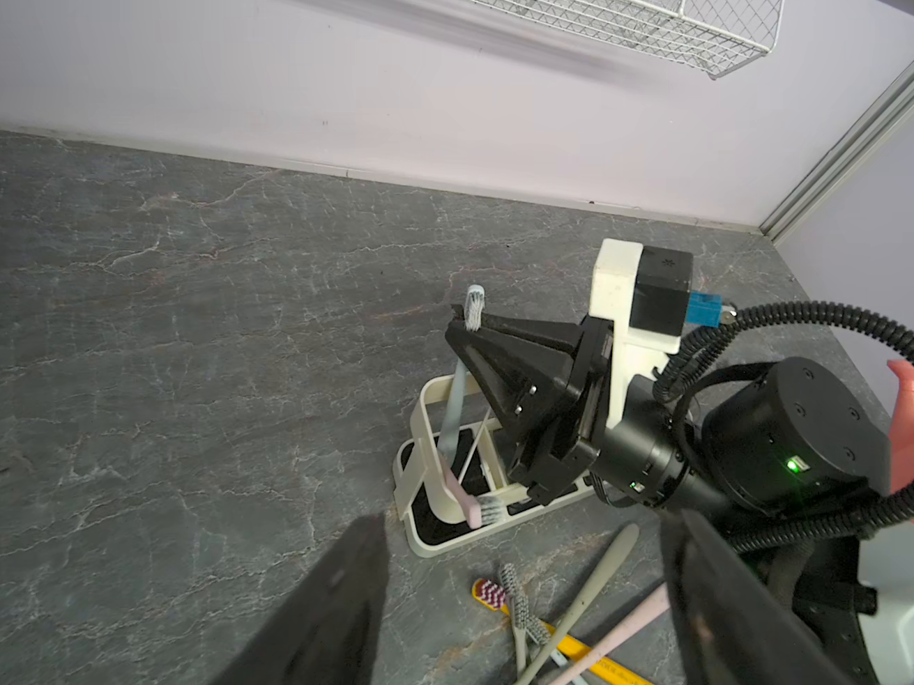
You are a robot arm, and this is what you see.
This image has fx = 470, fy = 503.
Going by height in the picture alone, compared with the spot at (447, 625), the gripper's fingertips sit higher.
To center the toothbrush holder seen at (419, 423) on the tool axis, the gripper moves 6 cm to the left and 13 cm down.
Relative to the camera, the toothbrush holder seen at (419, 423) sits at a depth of 31 cm.
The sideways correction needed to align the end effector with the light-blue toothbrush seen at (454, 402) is 4 cm to the left.
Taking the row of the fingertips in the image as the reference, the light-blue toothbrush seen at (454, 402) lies above it.
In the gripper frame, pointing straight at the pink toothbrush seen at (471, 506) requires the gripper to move down.
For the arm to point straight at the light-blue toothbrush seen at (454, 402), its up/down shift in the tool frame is 12 cm down.
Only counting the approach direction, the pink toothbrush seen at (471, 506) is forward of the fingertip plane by 13 cm.
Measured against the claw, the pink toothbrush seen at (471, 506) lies left.
